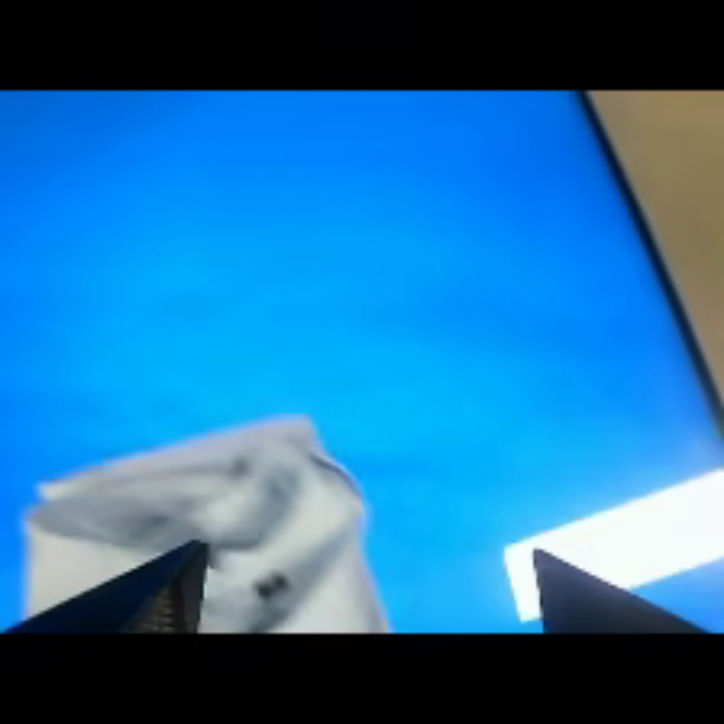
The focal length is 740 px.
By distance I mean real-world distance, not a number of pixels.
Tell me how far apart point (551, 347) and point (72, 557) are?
0.31 metres

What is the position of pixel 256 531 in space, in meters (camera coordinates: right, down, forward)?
(-0.034, 0.076, 0.439)

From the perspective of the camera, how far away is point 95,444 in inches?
17.43

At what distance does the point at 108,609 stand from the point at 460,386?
35.6 cm

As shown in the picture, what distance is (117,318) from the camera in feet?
1.48

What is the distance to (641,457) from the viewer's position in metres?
0.44

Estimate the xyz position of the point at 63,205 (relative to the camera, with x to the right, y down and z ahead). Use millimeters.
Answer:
(-155, -123, 458)

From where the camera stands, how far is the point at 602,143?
0.47 metres

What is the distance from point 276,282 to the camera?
0.46 metres

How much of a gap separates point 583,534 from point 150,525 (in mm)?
255

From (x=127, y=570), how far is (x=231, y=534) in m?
0.06

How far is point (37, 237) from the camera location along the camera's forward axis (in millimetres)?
456

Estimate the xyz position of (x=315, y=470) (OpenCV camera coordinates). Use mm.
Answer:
(0, 40, 445)

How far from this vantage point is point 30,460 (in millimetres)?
440

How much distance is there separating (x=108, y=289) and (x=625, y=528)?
13.42 inches

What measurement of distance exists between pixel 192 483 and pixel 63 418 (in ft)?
0.28

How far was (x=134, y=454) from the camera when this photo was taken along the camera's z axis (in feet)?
1.45

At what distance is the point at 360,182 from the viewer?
0.47m
